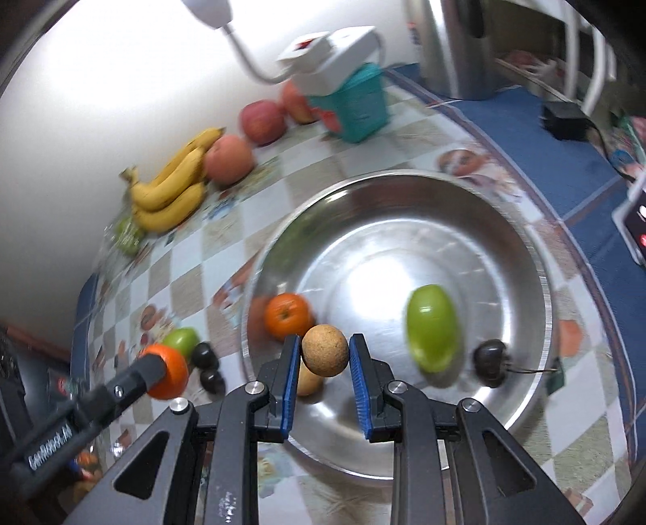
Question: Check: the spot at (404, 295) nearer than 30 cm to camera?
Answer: Yes

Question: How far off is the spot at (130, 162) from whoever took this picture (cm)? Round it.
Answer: 35 cm

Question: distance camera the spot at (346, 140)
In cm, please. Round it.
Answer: 28 cm

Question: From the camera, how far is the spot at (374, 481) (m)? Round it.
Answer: 0.11 m

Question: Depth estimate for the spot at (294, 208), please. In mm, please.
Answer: 259 mm

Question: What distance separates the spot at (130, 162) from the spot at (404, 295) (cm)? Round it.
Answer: 54 cm

